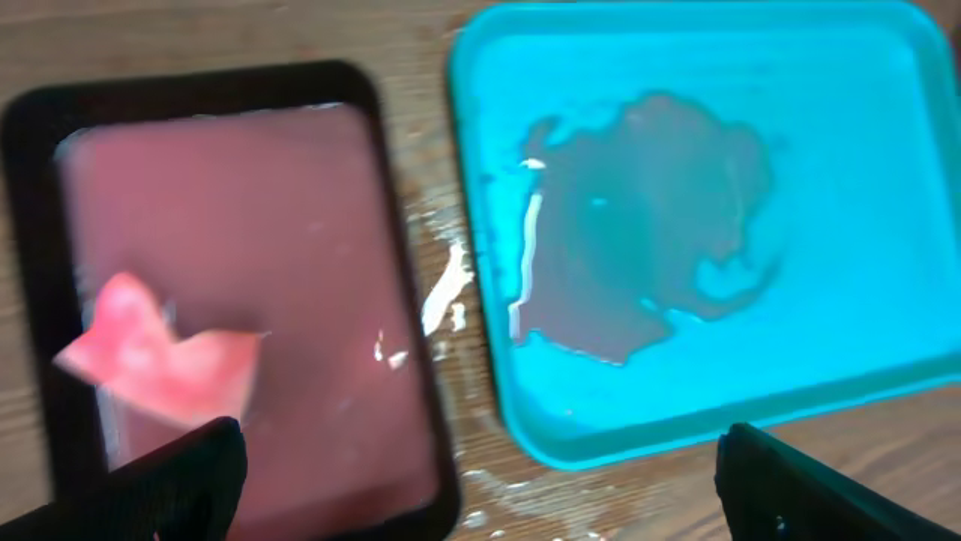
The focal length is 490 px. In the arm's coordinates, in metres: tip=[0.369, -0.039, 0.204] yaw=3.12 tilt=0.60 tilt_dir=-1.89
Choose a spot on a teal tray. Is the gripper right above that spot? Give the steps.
Teal tray: at (886, 179)
Spot straight below the gripper: (411, 365)
Gap right in the image ≈ 0.370 m
Gap up in the image ≈ 0.144 m
Image right, in the arm's axes = (cos(yaw), sin(yaw)) = (cos(3.12), sin(3.12)) = (-1.000, 0.022)
Image up, in the arm's axes = (-sin(yaw), cos(yaw)) = (-0.022, -1.000)
Move = gap right · image right + gap up · image up = 0.370 · (-1.000, 0.022) + 0.144 · (-0.022, -1.000) = (-0.373, -0.136) m
Target = tip + move = (0.369, -0.039) + (-0.373, -0.136) = (-0.004, -0.175) m
Distance to move = √((-0.373)² + (-0.136)²) = 0.397 m
Lined up (within 0.02 m)? 0.397 ≥ 0.02, so no
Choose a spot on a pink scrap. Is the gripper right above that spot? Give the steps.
Pink scrap: at (158, 361)
Spot straight below the gripper: (411, 365)
Gap right in the image ≈ -0.127 m
Gap up in the image ≈ 0.004 m
Image right, in the arm's axes = (cos(yaw), sin(yaw)) = (cos(3.12), sin(3.12)) = (-1.000, 0.022)
Image up, in the arm's axes = (-sin(yaw), cos(yaw)) = (-0.022, -1.000)
Move = gap right · image right + gap up · image up = -0.127 · (-1.000, 0.022) + 0.004 · (-0.022, -1.000) = (0.127, -0.007) m
Target = tip + move = (0.369, -0.039) + (0.127, -0.007) = (0.496, -0.046) m
Distance to move = √(0.127² + (-0.007)²) = 0.127 m
Lined up (within 0.02 m)? 0.127 ≥ 0.02, so no
